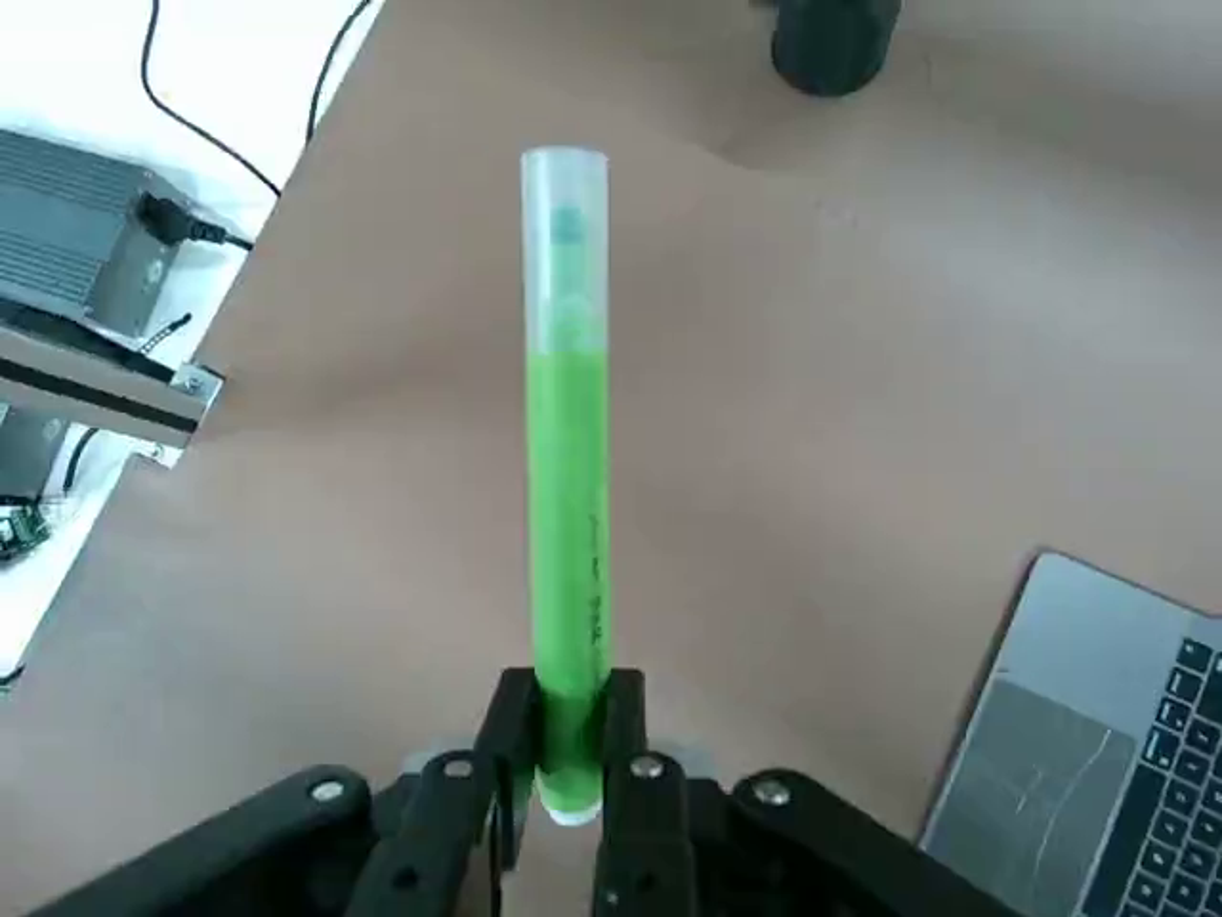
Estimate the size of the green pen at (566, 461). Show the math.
True size ≈ 12.9 cm
Endpoints: (563, 147), (570, 824)
Size in pixels = √((570 − 563)² + (824 − 147)²) = 677 px
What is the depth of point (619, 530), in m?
0.504
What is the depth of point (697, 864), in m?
0.092
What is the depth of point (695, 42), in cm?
55.0
